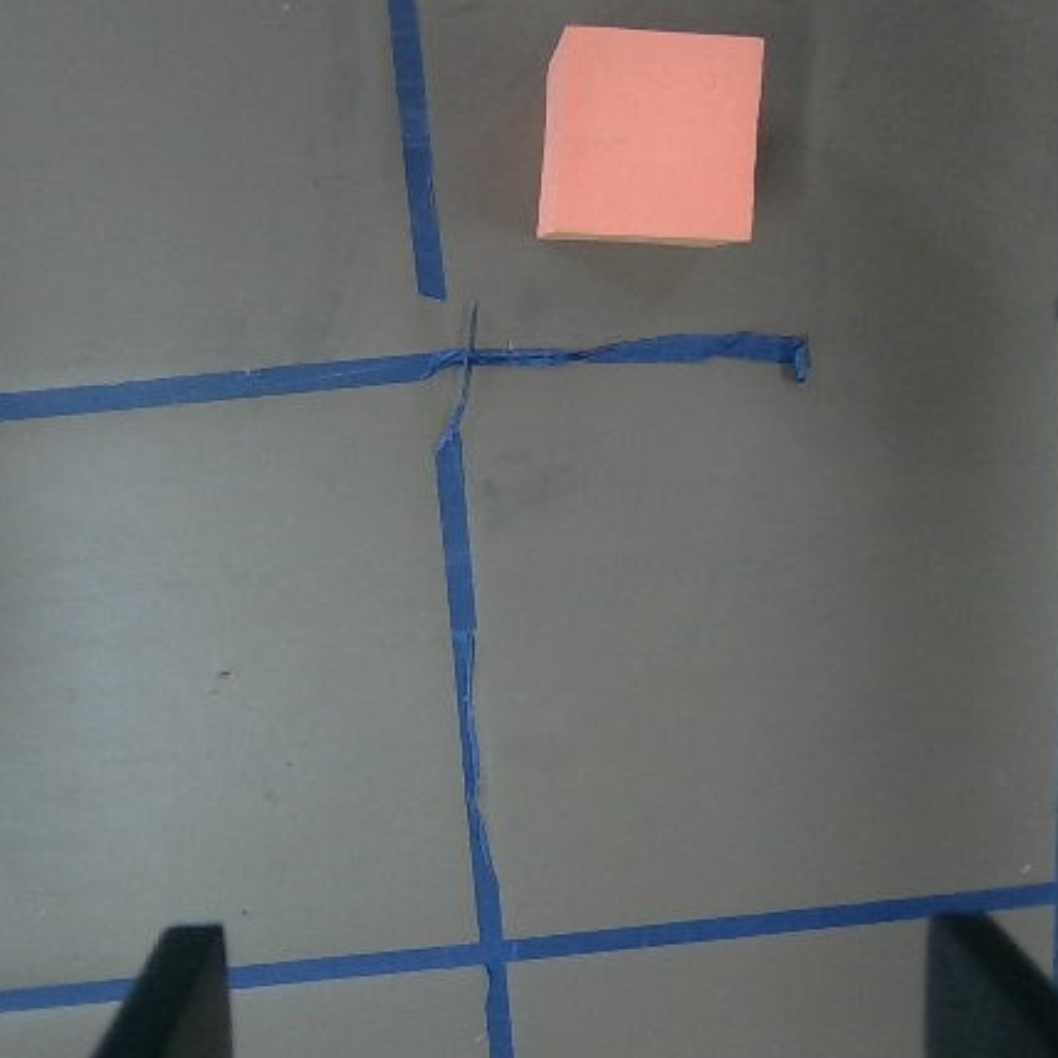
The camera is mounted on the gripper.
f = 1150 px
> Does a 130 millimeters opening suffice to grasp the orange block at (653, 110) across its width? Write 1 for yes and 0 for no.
1
